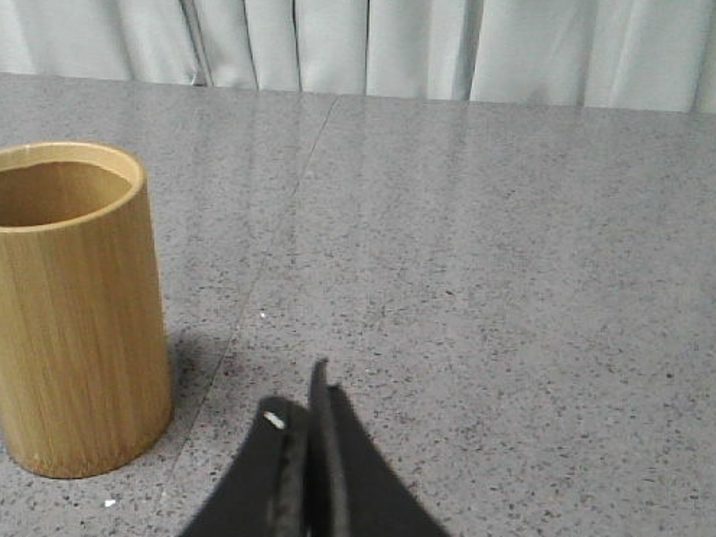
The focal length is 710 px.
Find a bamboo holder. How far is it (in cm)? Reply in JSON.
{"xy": [51, 331], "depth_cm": 28.0}
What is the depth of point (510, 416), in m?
0.35
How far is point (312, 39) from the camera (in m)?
0.74
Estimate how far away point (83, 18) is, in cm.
78.1
